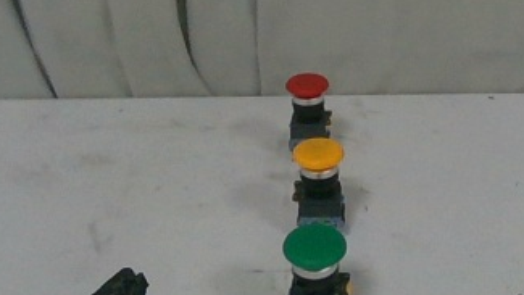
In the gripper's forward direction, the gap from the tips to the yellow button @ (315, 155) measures 32 centimetres.
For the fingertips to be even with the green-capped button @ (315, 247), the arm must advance 22 centimetres.
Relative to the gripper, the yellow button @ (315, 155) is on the left.
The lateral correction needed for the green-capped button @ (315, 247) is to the left.
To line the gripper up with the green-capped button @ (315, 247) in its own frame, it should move 2 centimetres to the left and 19 centimetres down.
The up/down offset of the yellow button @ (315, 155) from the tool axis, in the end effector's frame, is 18 centimetres down.
